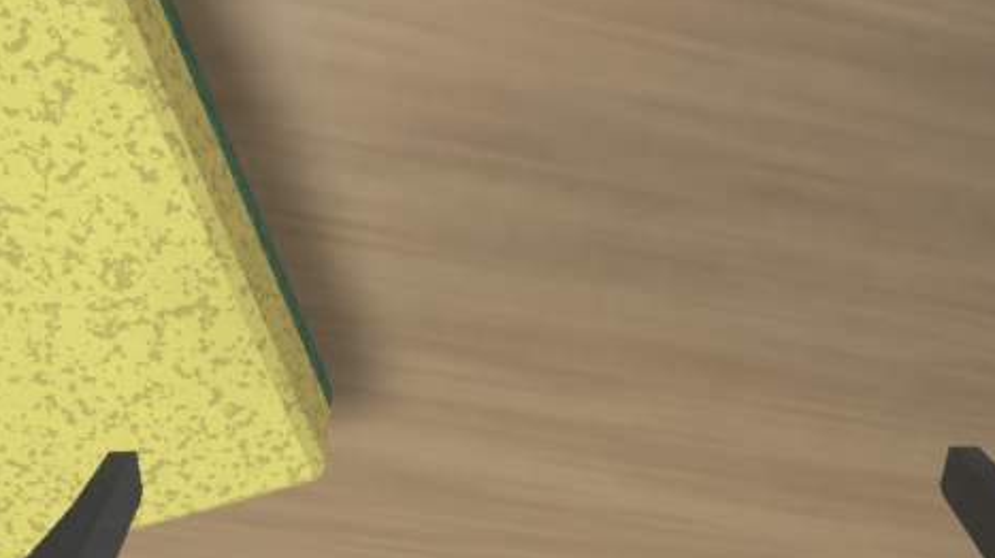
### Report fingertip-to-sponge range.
0.081 meters.

